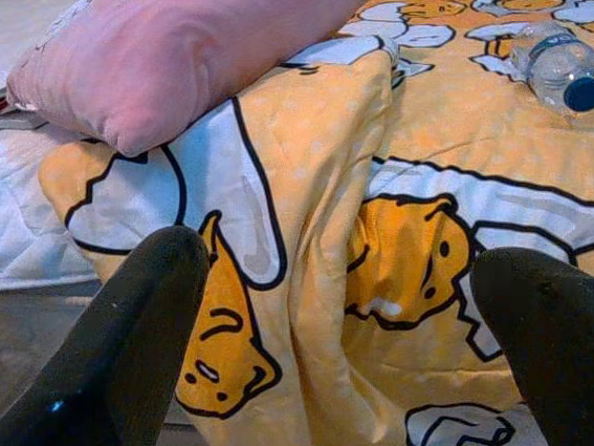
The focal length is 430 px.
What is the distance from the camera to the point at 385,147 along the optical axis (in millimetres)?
383

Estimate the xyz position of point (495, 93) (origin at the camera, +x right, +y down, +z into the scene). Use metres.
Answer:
(0.203, -0.132, 0.437)

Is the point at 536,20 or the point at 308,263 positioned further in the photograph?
the point at 536,20

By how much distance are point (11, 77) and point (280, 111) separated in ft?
0.934

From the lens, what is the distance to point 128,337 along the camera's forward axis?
64mm

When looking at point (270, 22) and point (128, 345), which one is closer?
point (128, 345)

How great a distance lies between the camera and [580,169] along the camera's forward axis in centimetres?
34.0

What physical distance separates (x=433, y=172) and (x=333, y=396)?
0.646 ft

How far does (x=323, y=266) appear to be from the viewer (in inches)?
12.50

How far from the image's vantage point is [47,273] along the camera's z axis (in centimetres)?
40.3

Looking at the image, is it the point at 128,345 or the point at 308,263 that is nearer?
the point at 128,345

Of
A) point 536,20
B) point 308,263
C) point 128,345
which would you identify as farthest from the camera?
point 536,20

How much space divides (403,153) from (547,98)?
157 mm

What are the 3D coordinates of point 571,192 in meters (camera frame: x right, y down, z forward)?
(0.213, -0.024, 0.328)

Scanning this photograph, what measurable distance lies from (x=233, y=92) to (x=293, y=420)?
29.1 centimetres

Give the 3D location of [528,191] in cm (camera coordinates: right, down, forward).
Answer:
(18.2, -2.5, 33.4)

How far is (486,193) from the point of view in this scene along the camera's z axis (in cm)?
33.8

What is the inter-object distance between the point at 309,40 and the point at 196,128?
174 millimetres

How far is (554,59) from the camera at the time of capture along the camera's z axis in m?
0.402

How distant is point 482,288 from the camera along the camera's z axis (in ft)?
0.331

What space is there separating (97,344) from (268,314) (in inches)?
10.26

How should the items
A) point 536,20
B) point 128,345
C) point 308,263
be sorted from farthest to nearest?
point 536,20, point 308,263, point 128,345

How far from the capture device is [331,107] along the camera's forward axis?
1.168 feet
